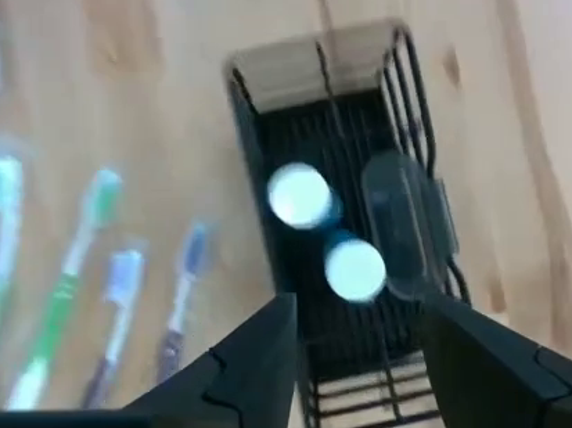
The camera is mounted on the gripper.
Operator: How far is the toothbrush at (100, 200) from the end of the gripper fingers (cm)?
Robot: 21.6 cm
